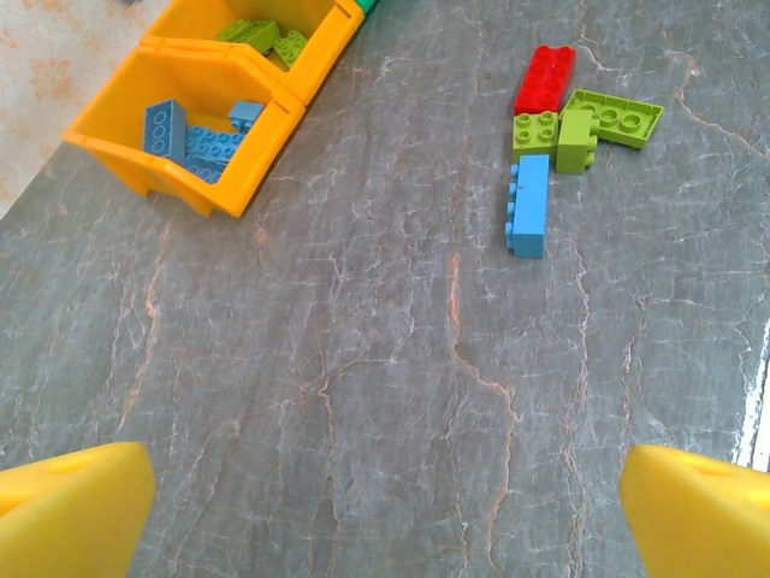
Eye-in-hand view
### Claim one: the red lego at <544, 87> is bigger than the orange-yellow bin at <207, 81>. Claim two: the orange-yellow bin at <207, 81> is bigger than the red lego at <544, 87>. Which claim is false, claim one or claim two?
claim one

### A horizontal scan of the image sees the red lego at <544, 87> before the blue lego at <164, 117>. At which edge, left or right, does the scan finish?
left

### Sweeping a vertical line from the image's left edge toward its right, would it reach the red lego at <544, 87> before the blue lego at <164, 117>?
no

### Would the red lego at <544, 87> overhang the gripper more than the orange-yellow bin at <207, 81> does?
no

